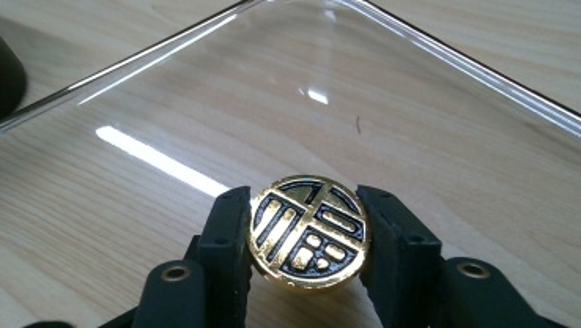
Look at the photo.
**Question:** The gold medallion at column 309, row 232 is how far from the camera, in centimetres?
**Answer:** The distance between the lens and the gold medallion at column 309, row 232 is 8.5 cm.

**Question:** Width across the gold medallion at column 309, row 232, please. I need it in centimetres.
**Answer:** The real-world width of the gold medallion at column 309, row 232 is close to 2.9 cm.

